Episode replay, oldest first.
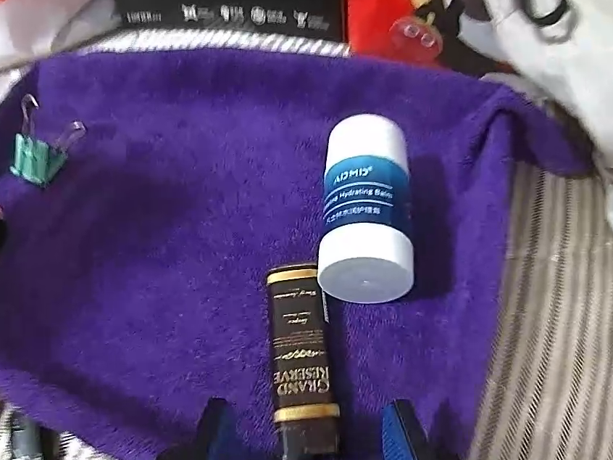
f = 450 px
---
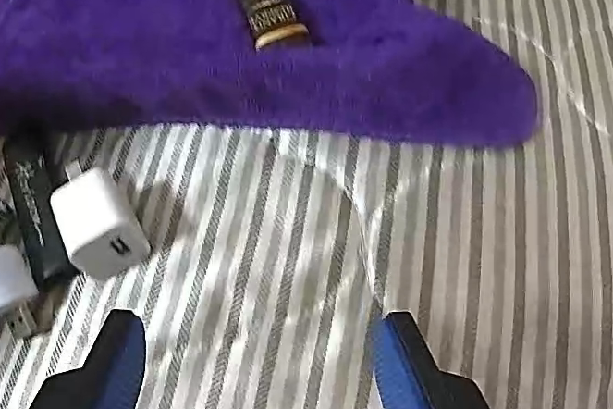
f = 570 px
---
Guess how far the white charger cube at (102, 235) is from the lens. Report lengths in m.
0.190 meters.
